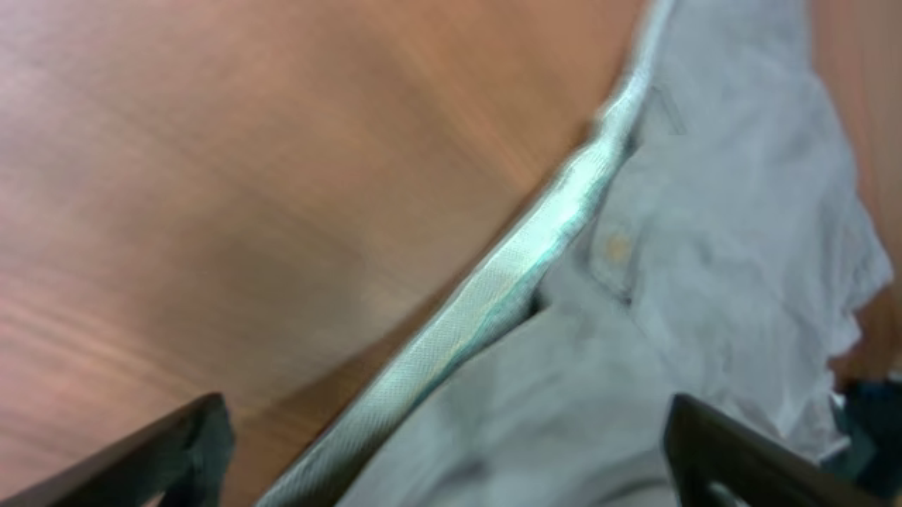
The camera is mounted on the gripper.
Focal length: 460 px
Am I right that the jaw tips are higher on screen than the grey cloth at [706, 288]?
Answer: no
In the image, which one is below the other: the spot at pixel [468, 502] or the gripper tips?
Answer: the spot at pixel [468, 502]
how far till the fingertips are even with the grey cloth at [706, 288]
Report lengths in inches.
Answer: 8.5
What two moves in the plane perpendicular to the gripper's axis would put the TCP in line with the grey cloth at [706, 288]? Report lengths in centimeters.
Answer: right by 18.4 / down by 9.4
